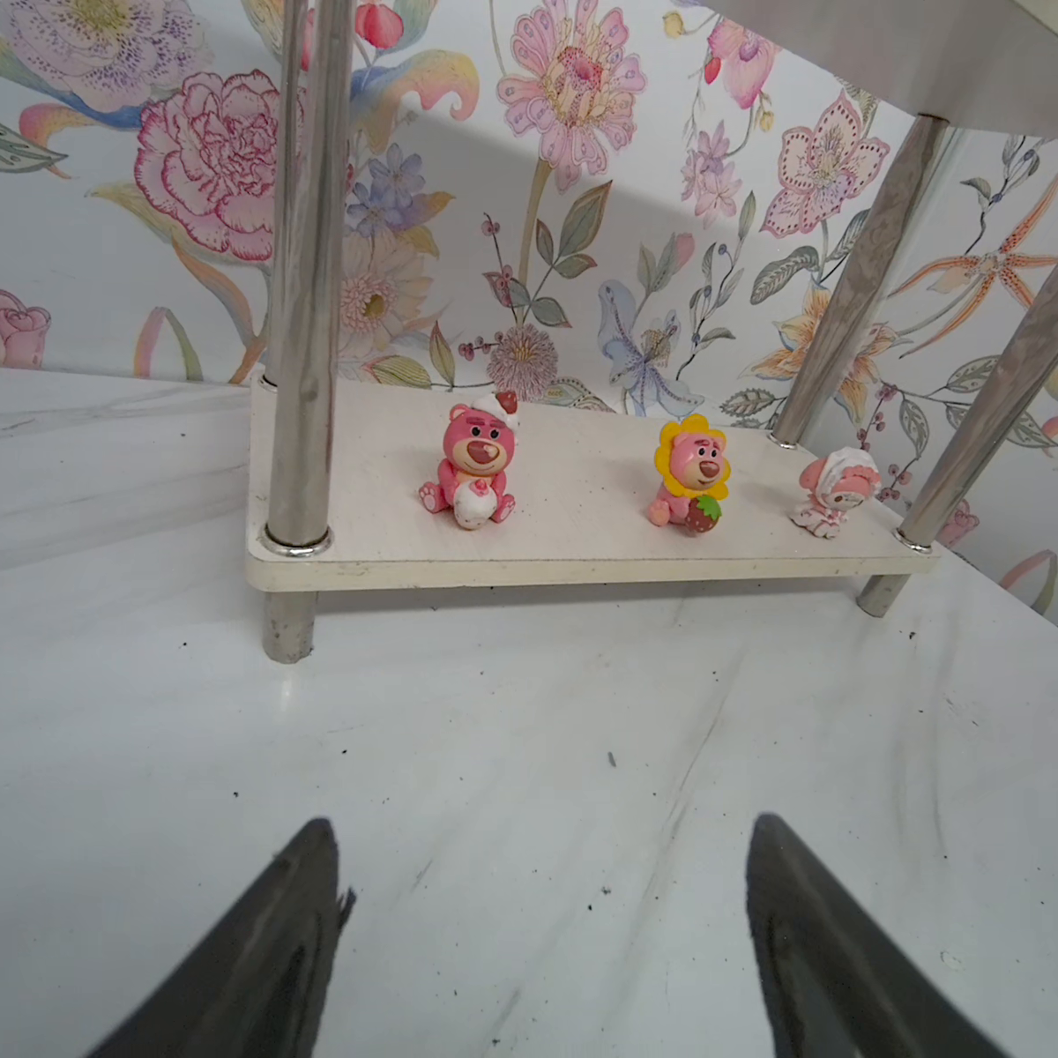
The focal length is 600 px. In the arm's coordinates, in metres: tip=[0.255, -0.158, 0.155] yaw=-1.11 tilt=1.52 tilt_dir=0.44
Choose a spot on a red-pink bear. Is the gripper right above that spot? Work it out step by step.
Red-pink bear: at (468, 468)
Going straight down, the gripper lands: below the image
Gap right in the image ≈ -0.023 m
Gap up in the image ≈ 0.217 m
Image right, in the arm's axes = (cos(yaw), sin(yaw)) = (cos(-1.11), sin(-1.11)) = (0.445, -0.896)
Image up, in the arm's axes = (-sin(yaw), cos(yaw)) = (0.896, 0.445)
Move = gap right · image right + gap up · image up = -0.023 · (0.445, -0.896) + 0.217 · (0.896, 0.445) = (0.184, 0.117) m
New position = tip + move = (0.255, -0.158) + (0.184, 0.117) = (0.439, -0.041) m
Distance to move = √(0.184² + 0.117²) = 0.218 m
Lined up (within 0.02 m)? 0.218 ≥ 0.02, so no
